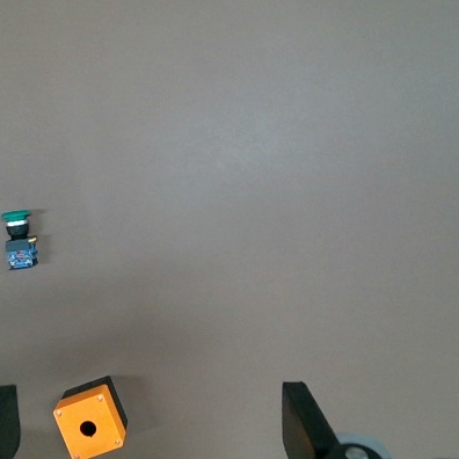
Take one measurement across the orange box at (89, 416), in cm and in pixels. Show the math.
Physical size ≈ 9.2 cm
Edges: (78, 387), (103, 452)
Size in pixels = √((103 - 78)² + (452 - 387)²) = 70 px
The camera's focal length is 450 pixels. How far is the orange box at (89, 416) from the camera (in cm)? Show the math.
Distance from the camera = focal length · physical size / size in pixels = 450 · 9.2 / 70 = 59.1 cm
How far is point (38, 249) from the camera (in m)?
0.635
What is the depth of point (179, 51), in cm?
61.6
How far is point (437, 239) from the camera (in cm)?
63.5
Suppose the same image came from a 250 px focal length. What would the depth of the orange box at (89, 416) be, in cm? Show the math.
Distance from the camera = focal length · physical size / size in pixels = 250 · 9.2 / 70 = 32.9 cm
